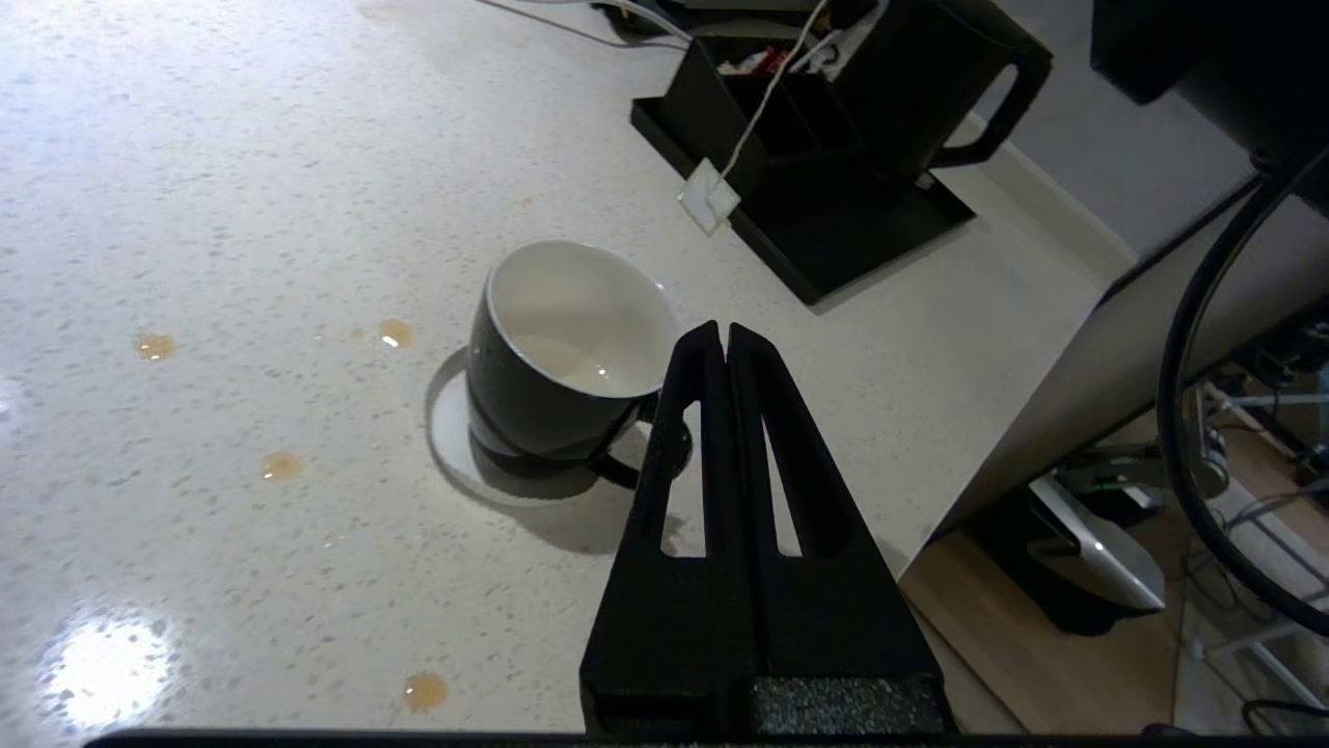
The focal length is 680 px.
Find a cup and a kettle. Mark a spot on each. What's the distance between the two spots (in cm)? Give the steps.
Cup: pixel (574, 334), depth ≈ 34.8 cm
Kettle: pixel (939, 48), depth ≈ 58.1 cm
Gap in the image plane ≈ 38.6 cm
Depth gap = 58.1 - 34.8 = 23.3 cm
Distance = √(gap in the image plane² + depth gap²) = √(38.6² + 23.3²) = 45.1 cm
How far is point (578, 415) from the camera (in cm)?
28.1
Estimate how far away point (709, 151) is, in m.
0.551
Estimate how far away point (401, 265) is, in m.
0.392
